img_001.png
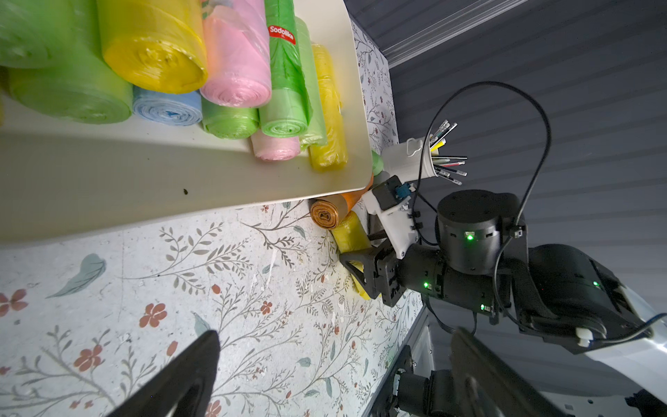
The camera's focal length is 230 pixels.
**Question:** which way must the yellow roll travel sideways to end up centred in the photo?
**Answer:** Right.

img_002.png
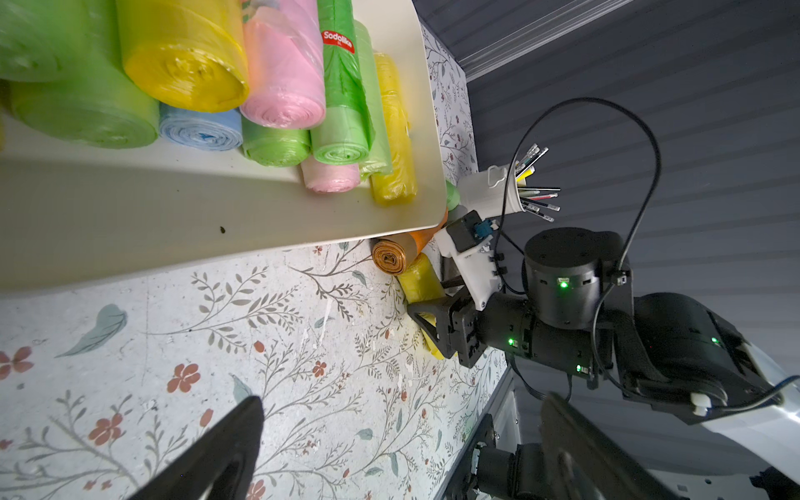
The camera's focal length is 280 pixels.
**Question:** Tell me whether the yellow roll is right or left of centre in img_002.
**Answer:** Left.

